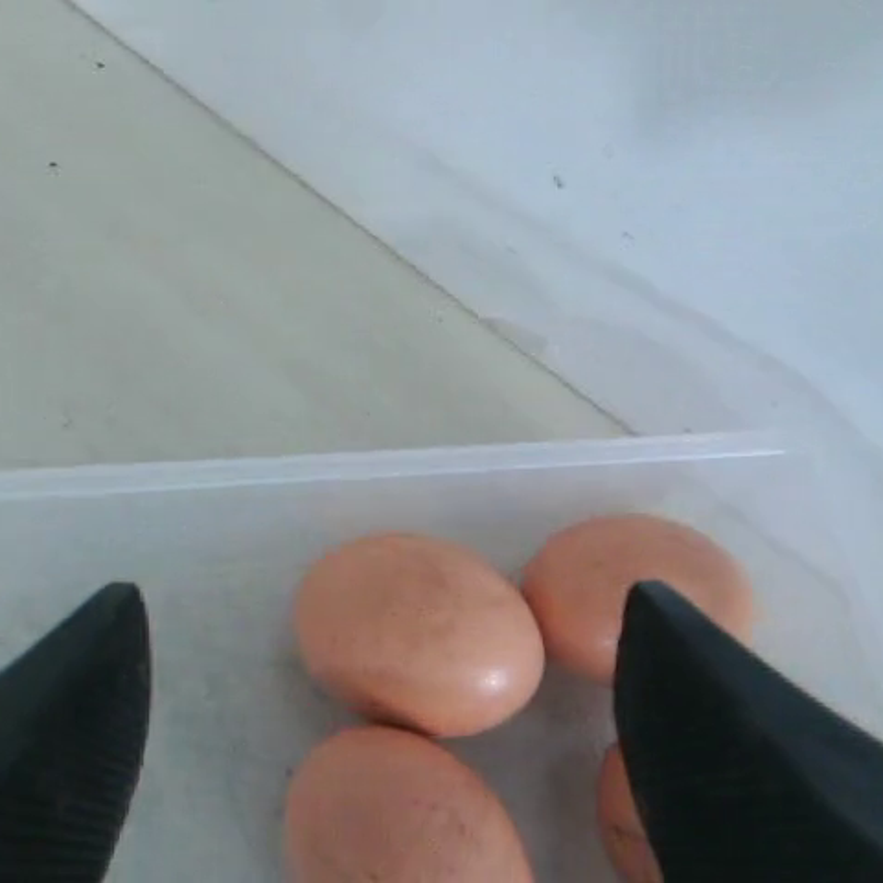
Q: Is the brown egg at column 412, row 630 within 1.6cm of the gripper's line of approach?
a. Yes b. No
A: b
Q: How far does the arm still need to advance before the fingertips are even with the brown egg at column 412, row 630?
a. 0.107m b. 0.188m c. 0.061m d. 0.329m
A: c
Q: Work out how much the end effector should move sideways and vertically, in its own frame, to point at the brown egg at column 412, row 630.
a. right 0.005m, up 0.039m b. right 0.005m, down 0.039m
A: b
